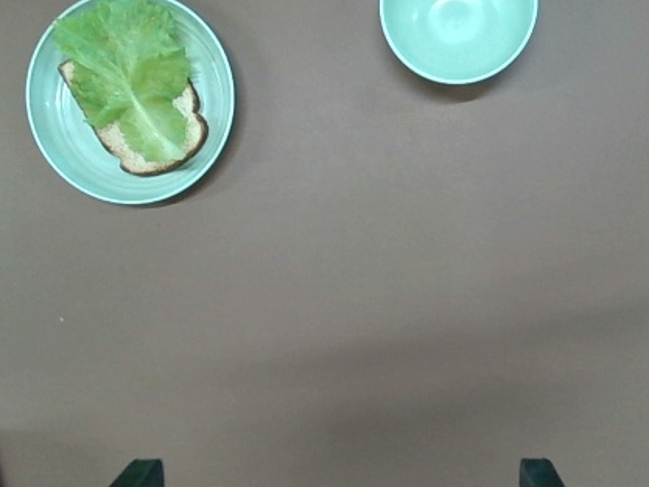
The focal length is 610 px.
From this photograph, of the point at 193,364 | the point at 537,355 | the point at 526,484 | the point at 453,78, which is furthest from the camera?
the point at 193,364

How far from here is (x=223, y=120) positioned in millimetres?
582

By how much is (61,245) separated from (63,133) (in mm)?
111

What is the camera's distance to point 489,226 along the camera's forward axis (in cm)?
56.7

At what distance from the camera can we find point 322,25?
0.578 metres

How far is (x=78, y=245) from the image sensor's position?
2.052ft

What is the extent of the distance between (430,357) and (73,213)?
1.249ft

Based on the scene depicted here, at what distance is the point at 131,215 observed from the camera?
0.616 metres

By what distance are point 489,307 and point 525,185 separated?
122 millimetres

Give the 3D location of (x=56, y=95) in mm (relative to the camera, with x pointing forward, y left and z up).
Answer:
(600, 254, 141)

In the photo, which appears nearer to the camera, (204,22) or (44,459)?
(204,22)

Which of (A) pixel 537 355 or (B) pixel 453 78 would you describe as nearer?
(B) pixel 453 78

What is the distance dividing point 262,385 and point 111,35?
36.0 cm

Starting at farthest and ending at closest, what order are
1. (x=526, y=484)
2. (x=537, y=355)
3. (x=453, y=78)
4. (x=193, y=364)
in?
(x=193, y=364)
(x=537, y=355)
(x=453, y=78)
(x=526, y=484)

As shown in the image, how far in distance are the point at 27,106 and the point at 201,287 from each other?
0.766 feet

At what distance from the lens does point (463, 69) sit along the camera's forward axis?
542 mm

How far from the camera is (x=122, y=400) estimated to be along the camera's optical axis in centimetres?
63.0

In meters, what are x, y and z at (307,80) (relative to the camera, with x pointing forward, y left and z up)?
(0.583, 0.015, 0.157)

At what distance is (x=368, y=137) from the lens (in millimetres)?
579

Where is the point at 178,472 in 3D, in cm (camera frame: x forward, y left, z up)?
(62.7, 14.7, -23.3)

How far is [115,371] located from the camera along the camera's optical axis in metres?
0.629

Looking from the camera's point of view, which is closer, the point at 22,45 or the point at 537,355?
the point at 537,355

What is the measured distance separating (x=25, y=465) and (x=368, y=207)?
0.444 meters
